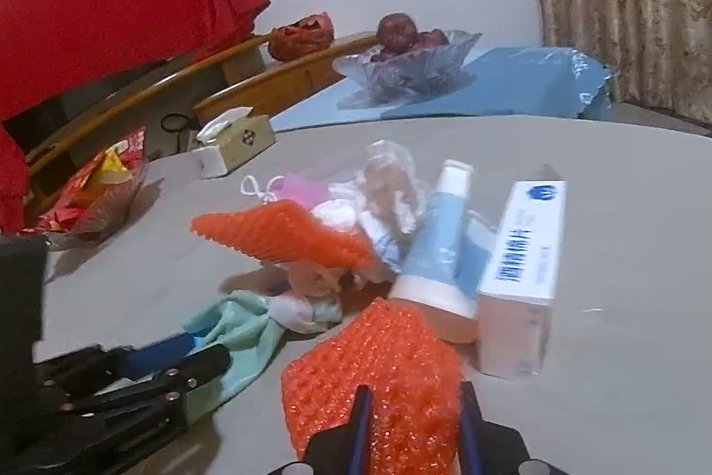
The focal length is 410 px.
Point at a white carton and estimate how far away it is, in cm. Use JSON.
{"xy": [526, 271], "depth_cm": 16.9}
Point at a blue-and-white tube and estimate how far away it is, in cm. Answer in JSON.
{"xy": [440, 251], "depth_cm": 18.9}
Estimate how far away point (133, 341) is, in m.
0.29
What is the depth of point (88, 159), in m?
1.16
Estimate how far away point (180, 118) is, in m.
1.33
